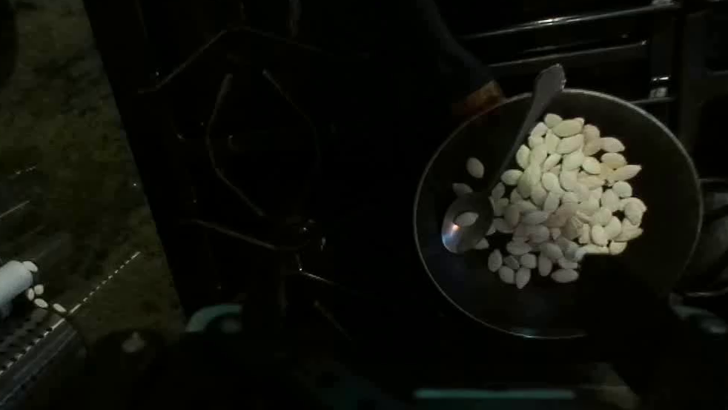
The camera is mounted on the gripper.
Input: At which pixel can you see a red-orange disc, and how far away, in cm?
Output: I don't see the red-orange disc anywhere in the frame.
Input: Any pan in view?
Output: yes
Input: At what distance from the camera does the spoon appear?
Output: 46.0 cm
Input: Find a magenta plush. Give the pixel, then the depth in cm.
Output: I can't spot any magenta plush.
